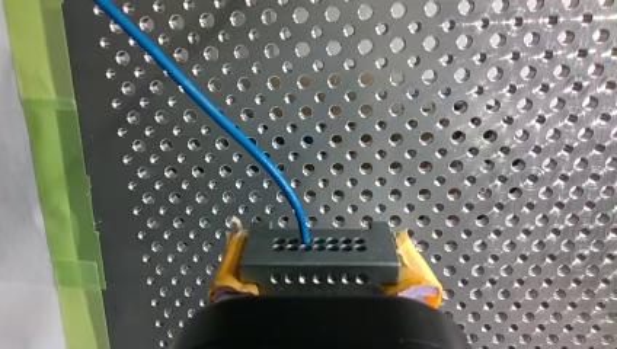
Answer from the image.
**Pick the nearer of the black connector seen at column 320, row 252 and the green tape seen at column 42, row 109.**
black connector

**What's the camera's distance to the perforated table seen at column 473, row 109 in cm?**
28.5

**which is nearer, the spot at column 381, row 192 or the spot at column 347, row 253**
spot at column 347, row 253

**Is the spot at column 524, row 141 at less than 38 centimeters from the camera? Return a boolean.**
True

